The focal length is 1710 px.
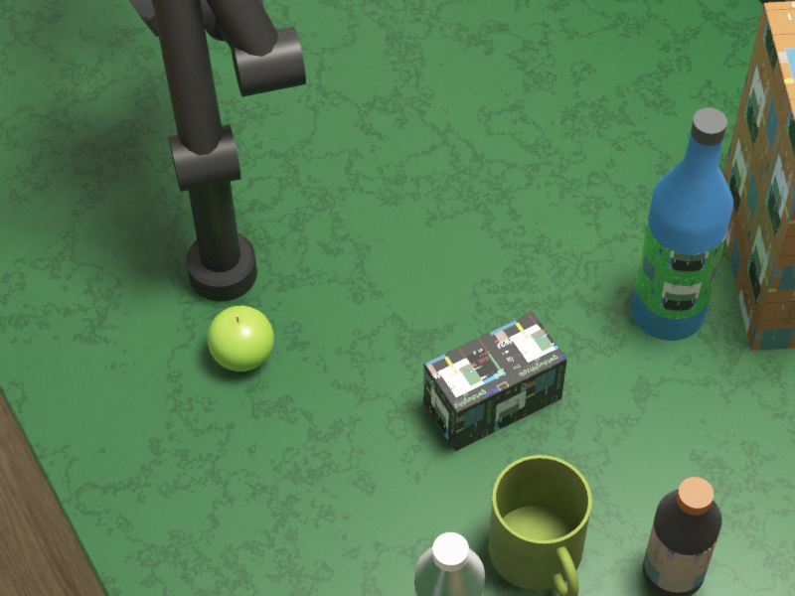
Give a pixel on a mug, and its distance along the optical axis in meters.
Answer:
(540, 514), 1.631 meters

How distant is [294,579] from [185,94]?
46.1 cm

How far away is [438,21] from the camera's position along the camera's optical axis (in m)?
2.00

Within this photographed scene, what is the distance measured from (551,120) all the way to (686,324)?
1.039 feet

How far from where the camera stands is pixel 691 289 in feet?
5.48

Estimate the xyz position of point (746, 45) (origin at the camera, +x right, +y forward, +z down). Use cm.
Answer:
(40.3, 197.4, -29.2)

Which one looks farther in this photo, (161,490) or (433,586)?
(161,490)

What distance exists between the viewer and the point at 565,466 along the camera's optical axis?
61.27 inches

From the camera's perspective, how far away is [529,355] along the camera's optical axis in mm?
1648

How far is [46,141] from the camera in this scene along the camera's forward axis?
1901mm

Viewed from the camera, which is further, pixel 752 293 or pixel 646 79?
pixel 646 79

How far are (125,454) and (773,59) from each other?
0.72 m

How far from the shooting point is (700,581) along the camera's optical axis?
1.57 m

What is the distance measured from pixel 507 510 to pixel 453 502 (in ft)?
0.18

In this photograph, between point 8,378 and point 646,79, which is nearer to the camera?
point 8,378

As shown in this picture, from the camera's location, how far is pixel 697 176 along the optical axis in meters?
1.56

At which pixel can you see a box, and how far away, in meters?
[494,380], 1.631 meters

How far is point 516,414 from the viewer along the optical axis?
168.1 centimetres

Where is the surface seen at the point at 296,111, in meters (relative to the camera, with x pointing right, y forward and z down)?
(-0.113, 1.923, -0.209)
